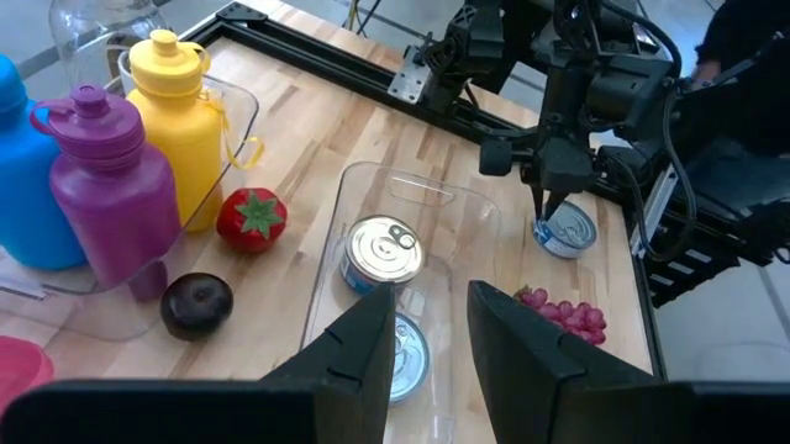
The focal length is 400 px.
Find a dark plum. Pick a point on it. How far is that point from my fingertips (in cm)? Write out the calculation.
Where the fingertips would meet: at (435, 295), depth ≈ 11.0 cm
Dark plum: at (198, 306), depth ≈ 32.3 cm
Forward = object depth − fingertip depth = 32.3 − 11.0 = 21.3 cm
Right of the fingertips ≈ -17.3 cm
Down from the fingertips ≈ 4.7 cm
Distance = √(forward² + right² + down²) = √(21.3² + (-17.3)² + 4.7²) = 27.8 cm
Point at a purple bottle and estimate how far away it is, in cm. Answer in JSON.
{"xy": [110, 181], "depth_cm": 26.0}
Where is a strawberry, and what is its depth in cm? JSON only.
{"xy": [253, 218], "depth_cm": 38.2}
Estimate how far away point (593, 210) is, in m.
0.651
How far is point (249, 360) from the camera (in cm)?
35.6
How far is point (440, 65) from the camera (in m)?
0.585
